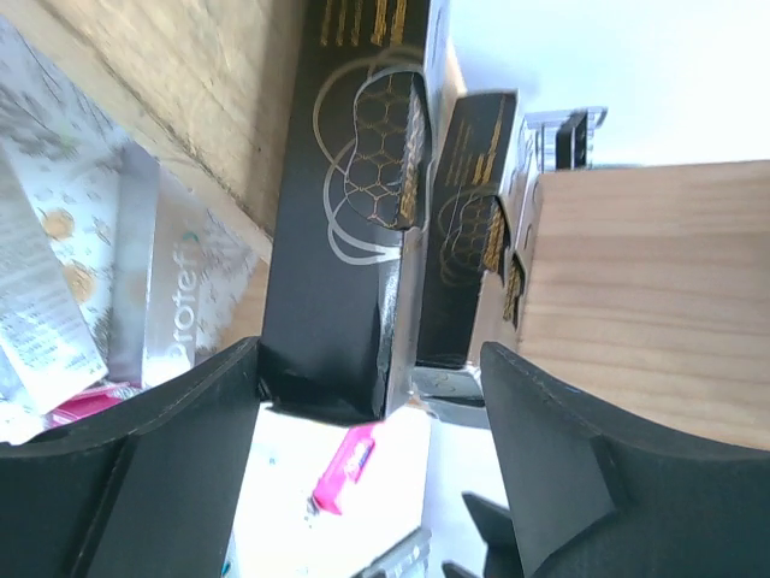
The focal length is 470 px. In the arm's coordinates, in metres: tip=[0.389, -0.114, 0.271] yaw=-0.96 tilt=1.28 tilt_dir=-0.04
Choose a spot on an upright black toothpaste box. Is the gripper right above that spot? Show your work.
Upright black toothpaste box: at (331, 241)
Spot straight below the gripper: (371, 350)
Error right in the picture ≈ -0.011 m
Error up in the picture ≈ 0.033 m
Picture right, in the arm's axes = (cos(yaw), sin(yaw)) = (cos(-0.96), sin(-0.96)) = (0.574, -0.819)
Picture up, in the arm's axes = (-sin(yaw), cos(yaw)) = (0.819, 0.574)
Move = error right * picture right + error up * picture up = -0.011 * (0.574, -0.819) + 0.033 * (0.819, 0.574) = (0.021, 0.028) m
Target = tip + move = (0.389, -0.114) + (0.021, 0.028) = (0.410, -0.086) m
Length of the move = sqrt(0.021^2 + 0.028^2) = 0.035 m
Lined up (within 0.02 m)? 0.035 >= 0.02, so no
